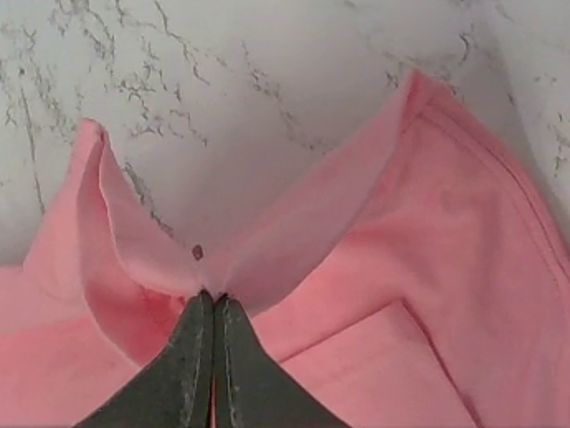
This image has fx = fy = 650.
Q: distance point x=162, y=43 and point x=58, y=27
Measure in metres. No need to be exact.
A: about 0.08 m
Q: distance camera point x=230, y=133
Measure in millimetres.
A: about 345 mm
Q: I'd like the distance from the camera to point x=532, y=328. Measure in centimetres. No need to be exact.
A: about 28 cm
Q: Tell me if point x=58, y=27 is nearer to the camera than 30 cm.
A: no
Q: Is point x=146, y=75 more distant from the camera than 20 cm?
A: yes
